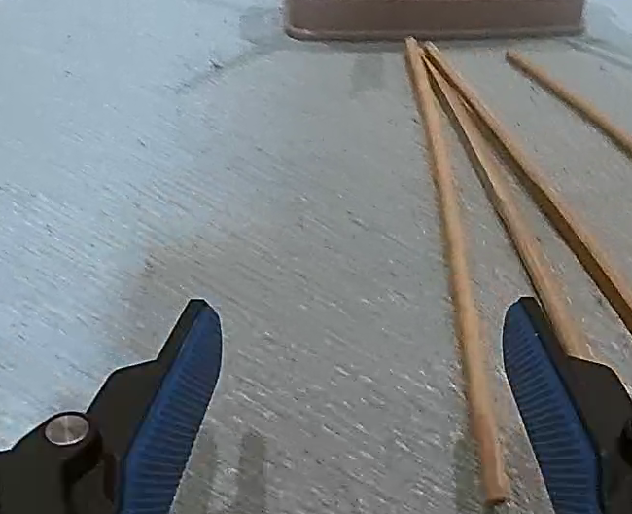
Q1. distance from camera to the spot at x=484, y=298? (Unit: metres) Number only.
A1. 0.181

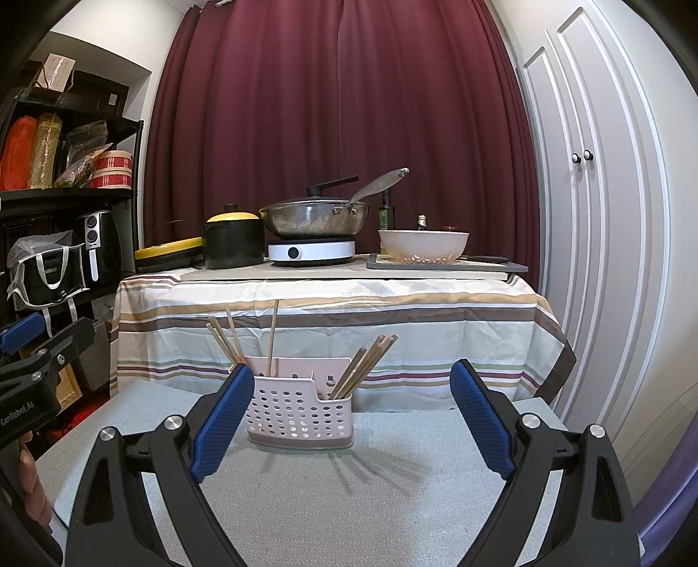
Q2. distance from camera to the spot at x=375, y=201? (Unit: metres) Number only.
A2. 0.999

